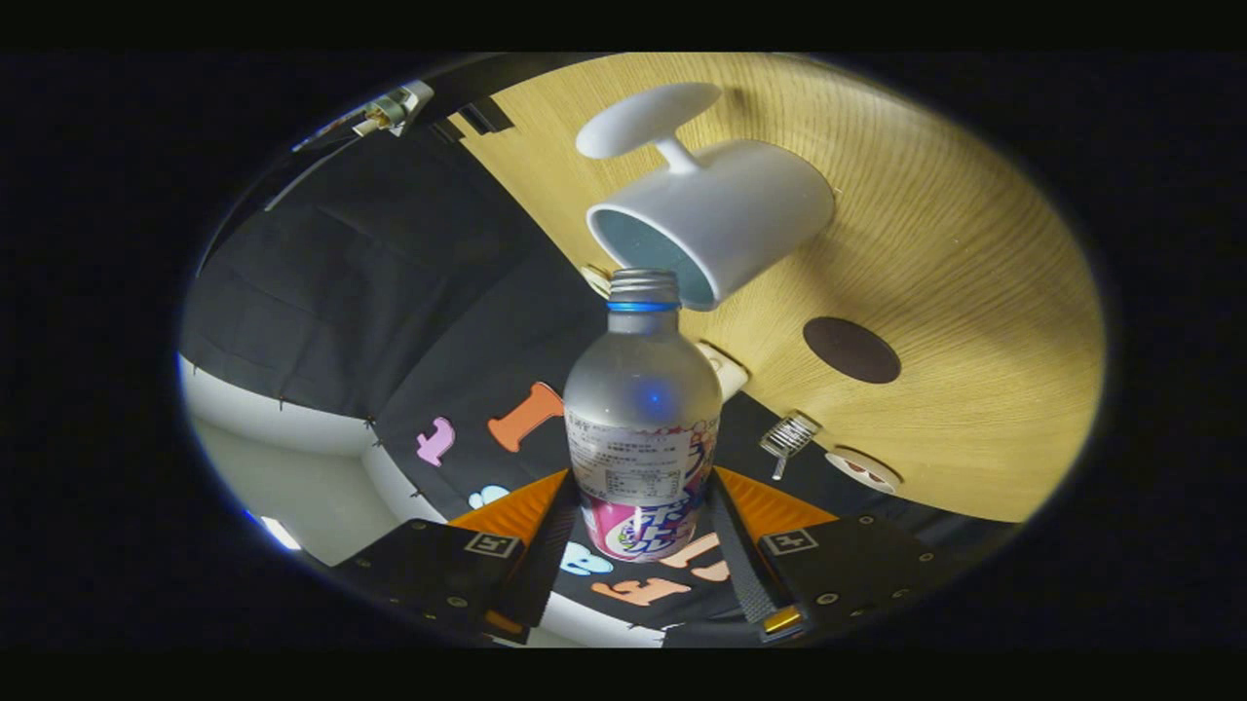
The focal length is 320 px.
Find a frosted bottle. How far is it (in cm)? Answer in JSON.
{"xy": [644, 410], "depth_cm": 10.0}
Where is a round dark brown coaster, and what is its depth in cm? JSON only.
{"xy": [851, 350], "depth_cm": 19.0}
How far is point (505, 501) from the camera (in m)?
0.11
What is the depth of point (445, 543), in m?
0.07
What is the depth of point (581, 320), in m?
0.77
